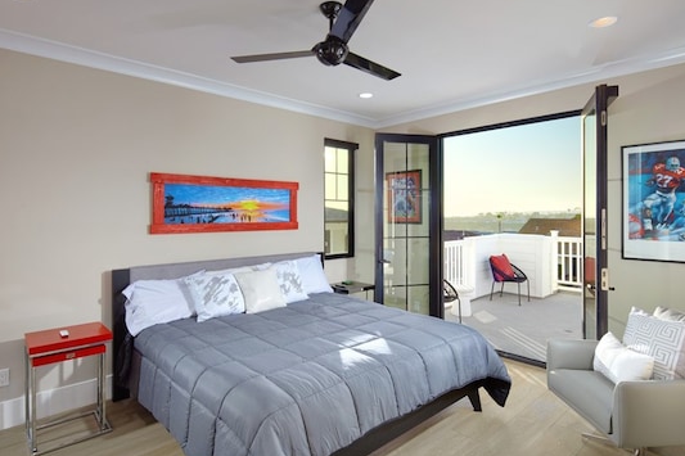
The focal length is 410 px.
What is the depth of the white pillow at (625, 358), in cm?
232.2
